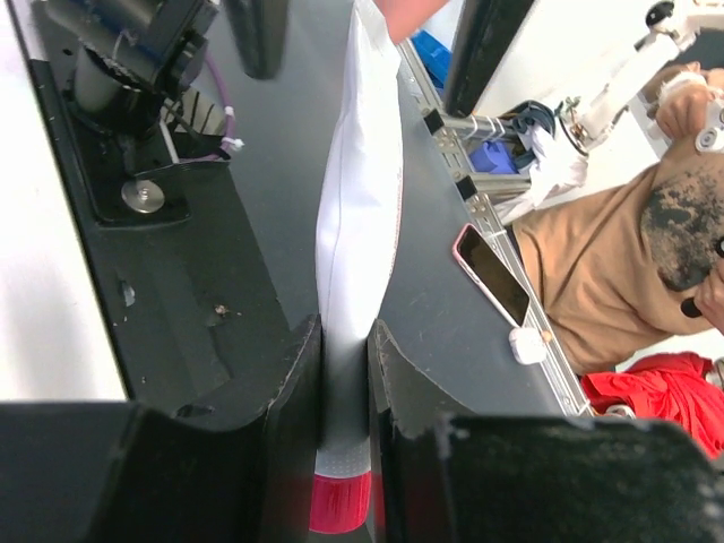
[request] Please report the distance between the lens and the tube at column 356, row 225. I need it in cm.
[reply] I'd say 12.7 cm.
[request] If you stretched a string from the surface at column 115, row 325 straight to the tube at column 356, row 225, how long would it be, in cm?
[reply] The distance is about 24.4 cm.
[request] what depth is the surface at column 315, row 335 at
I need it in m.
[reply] Close to 0.123 m.
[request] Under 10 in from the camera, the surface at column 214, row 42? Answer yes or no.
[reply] No.
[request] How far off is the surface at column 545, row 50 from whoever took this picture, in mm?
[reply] The surface at column 545, row 50 sits about 2022 mm away.
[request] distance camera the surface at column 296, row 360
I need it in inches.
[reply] Roughly 4.0 in.
